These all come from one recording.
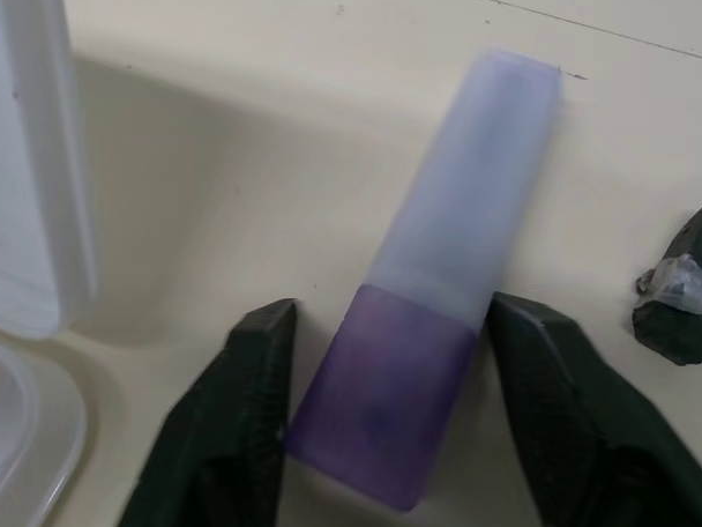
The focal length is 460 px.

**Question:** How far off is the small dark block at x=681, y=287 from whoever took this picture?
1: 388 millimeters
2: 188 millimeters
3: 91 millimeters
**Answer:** 3

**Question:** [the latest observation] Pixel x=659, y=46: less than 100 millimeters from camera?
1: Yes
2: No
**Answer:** 2

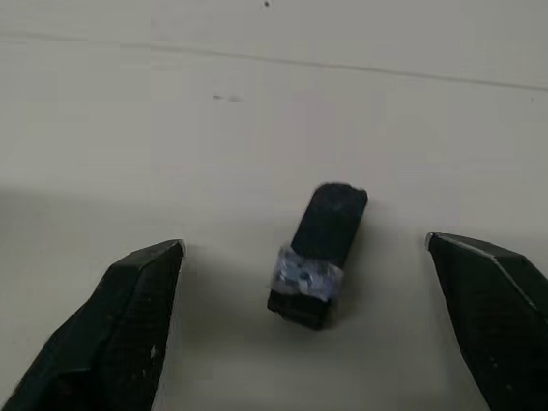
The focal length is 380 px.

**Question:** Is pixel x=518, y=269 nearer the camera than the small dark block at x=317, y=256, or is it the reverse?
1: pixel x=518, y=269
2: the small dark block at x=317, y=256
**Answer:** 1

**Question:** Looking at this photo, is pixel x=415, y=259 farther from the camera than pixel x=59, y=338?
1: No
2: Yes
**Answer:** 2

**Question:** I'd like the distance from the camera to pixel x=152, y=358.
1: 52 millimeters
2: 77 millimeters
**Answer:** 2

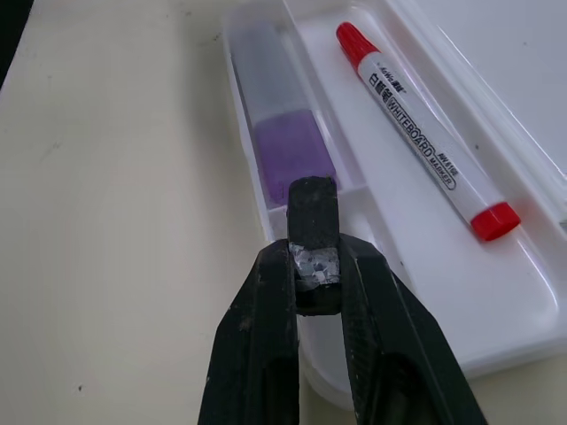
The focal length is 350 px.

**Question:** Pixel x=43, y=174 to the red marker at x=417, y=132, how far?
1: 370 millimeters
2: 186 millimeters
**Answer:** 2

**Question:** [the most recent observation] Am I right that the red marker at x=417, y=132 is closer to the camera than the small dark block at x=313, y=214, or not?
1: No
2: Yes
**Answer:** 1

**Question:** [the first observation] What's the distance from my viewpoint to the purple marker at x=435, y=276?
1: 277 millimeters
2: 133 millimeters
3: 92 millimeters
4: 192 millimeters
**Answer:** 3

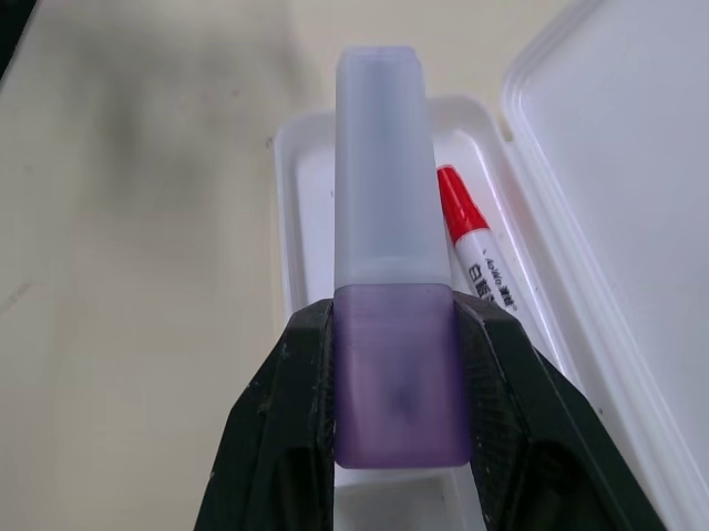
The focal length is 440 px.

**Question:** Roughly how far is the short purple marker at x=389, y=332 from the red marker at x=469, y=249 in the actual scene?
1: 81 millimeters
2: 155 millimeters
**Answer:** 1

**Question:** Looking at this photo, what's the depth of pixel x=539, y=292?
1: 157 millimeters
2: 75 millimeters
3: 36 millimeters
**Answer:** 1

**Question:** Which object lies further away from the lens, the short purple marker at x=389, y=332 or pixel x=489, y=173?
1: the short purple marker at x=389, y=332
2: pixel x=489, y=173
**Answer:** 2

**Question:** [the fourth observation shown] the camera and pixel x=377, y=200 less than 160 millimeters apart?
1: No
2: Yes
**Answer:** 2

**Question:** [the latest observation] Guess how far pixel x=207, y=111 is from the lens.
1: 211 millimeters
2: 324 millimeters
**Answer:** 1

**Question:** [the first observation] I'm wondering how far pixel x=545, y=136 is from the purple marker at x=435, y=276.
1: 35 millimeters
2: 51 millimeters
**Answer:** 2

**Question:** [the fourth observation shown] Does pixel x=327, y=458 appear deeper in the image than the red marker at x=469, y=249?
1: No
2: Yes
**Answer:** 1

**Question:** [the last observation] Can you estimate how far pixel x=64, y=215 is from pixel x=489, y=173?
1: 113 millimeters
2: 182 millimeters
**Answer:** 2

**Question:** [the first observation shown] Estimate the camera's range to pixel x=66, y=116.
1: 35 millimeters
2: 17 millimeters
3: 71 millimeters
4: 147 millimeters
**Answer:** 3

